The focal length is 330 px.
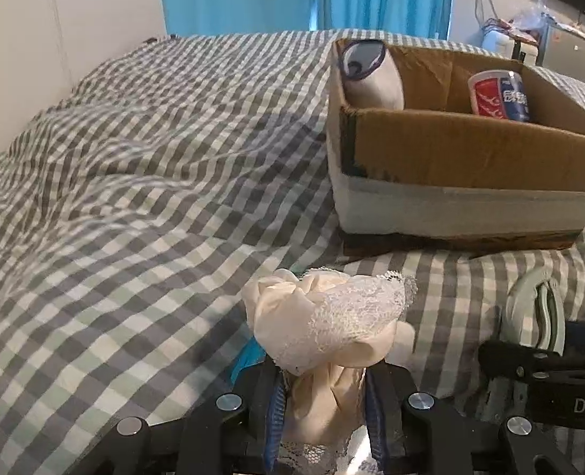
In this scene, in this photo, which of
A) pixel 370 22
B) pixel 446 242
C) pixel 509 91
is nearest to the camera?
pixel 446 242

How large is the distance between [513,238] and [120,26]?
0.779 m

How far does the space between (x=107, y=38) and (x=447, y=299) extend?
0.741 metres

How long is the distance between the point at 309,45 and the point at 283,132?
1.108 ft

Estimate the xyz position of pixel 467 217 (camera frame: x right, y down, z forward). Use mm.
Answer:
(108, -14, 185)

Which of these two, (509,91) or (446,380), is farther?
(509,91)

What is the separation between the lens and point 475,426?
0.063 metres

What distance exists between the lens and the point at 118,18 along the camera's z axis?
52.1 centimetres

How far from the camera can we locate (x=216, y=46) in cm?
59.0

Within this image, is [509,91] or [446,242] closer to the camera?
[446,242]

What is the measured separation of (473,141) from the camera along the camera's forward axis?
15.0 centimetres

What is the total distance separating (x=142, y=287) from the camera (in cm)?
14.3

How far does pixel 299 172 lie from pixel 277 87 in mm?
172

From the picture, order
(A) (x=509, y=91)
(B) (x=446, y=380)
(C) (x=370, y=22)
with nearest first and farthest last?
(B) (x=446, y=380), (A) (x=509, y=91), (C) (x=370, y=22)

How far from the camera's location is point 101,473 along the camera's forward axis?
0.049 m

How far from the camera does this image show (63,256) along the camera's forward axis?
147 mm

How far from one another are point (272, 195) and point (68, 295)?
0.542 feet

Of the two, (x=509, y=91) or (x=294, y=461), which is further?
(x=509, y=91)

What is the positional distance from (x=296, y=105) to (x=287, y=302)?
30.4cm

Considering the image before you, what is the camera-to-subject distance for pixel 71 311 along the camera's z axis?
4.57 inches

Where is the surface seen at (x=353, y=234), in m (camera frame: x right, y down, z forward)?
(0.039, -0.002, 0.209)

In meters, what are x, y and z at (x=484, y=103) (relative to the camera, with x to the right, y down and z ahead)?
(0.174, -0.128, 0.251)

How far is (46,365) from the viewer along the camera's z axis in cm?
9.1
